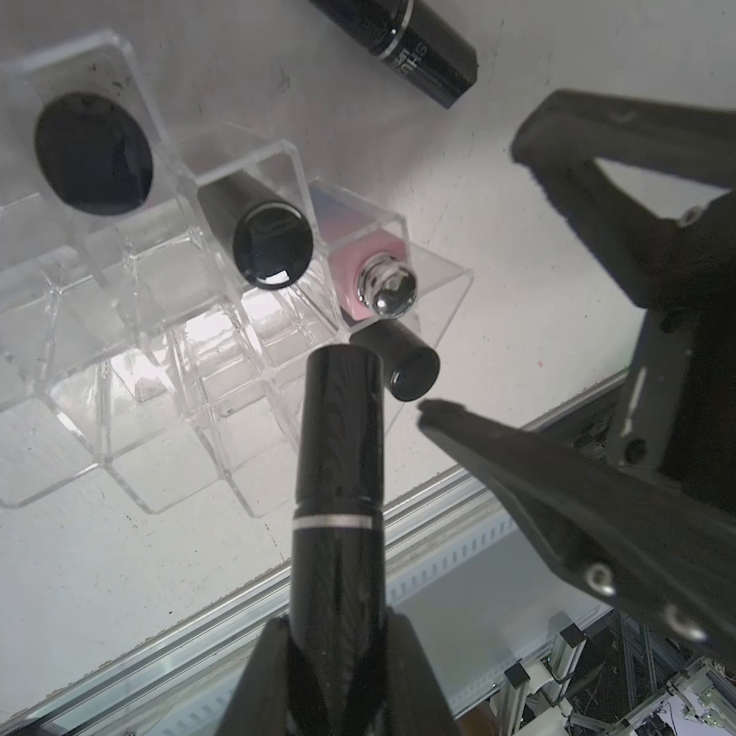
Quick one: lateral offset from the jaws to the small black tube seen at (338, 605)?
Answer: Right 0.003 metres
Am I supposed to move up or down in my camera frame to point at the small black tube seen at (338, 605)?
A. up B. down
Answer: A
